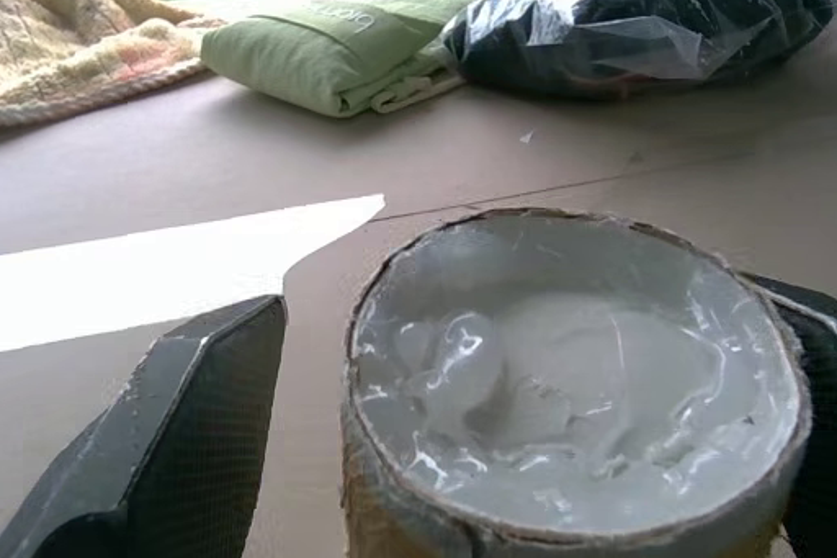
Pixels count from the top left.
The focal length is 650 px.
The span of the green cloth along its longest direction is 12.9 centimeters.
